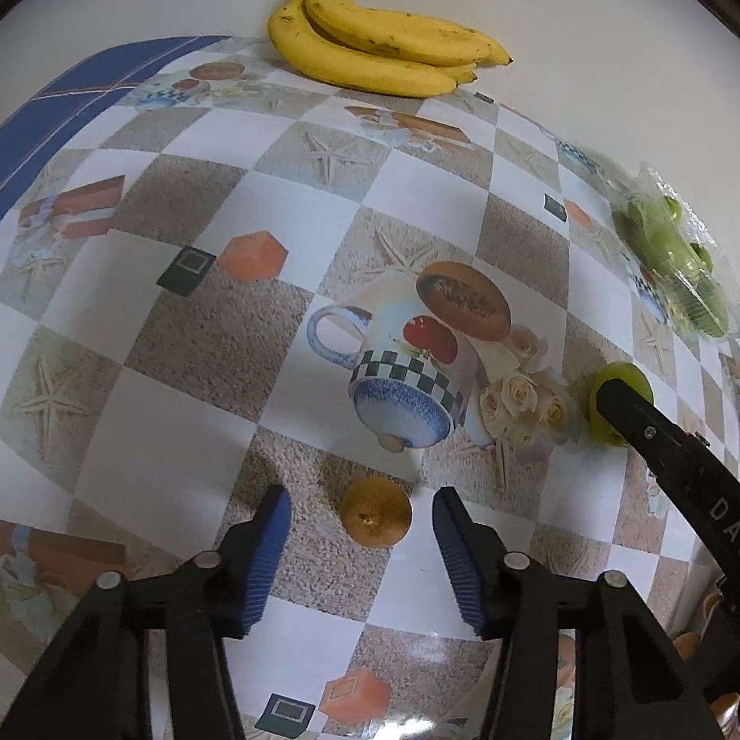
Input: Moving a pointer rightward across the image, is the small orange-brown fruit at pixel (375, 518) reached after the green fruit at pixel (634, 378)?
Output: no
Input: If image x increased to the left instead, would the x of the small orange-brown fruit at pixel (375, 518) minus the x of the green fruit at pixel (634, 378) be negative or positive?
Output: positive
